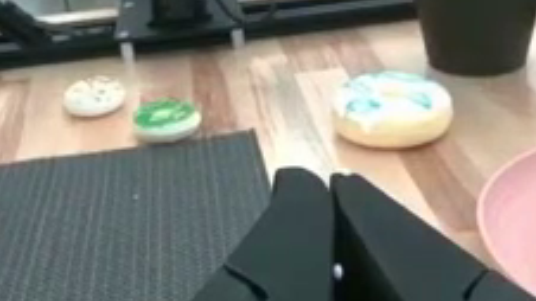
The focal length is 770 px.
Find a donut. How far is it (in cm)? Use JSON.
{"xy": [390, 110], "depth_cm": 50.9}
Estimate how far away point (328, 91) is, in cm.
62.1
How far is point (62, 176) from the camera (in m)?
0.518
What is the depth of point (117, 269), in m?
0.411
